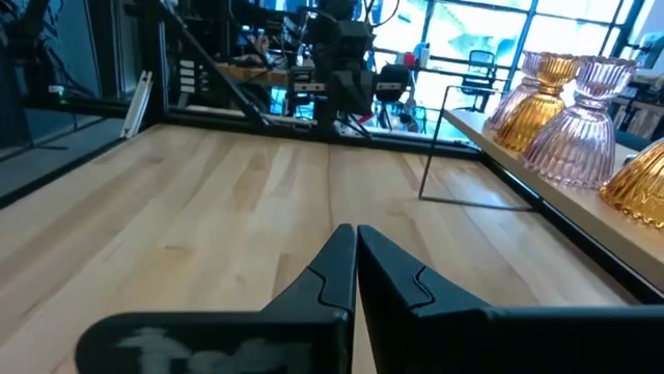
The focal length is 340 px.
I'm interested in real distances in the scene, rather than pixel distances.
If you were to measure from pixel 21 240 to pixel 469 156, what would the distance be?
783 mm

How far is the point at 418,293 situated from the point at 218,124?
0.742 meters

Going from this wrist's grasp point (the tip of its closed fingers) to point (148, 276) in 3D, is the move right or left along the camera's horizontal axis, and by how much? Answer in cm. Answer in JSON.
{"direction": "left", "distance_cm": 18.0}

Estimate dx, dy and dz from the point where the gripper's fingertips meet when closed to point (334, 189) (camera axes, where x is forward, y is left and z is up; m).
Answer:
(0.431, 0.003, 0.014)

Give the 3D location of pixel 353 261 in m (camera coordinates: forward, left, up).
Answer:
(0.079, -0.005, -0.017)

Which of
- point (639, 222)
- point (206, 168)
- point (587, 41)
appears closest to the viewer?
point (639, 222)

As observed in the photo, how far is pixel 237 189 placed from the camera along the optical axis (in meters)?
0.497

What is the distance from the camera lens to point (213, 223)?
40.9 cm

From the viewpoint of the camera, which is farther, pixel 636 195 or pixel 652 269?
pixel 636 195

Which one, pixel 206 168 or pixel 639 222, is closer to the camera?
pixel 639 222

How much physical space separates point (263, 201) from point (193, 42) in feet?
1.321

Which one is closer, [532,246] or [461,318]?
[461,318]

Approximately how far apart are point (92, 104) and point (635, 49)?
15.375ft

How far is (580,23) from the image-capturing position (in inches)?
142.53

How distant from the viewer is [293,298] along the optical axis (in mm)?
63

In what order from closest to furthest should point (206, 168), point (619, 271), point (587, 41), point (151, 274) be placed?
point (151, 274) < point (619, 271) < point (206, 168) < point (587, 41)

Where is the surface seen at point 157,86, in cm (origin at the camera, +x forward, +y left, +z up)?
(70.1, 36.0, 20.9)

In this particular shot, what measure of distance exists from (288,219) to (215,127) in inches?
15.83

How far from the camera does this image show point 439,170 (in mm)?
690

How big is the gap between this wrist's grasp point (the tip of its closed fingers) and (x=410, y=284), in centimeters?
4.1

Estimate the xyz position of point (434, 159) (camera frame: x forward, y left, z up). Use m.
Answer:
(0.751, -0.232, 0.061)

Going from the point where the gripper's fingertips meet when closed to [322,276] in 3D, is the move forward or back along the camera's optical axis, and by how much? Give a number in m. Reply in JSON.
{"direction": "back", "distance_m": 0.038}

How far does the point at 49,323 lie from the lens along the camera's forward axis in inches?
10.06

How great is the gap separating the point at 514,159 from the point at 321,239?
0.224 meters

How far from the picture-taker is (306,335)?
1.34 inches

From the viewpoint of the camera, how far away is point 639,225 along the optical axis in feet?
0.658

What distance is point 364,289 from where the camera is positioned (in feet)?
0.306
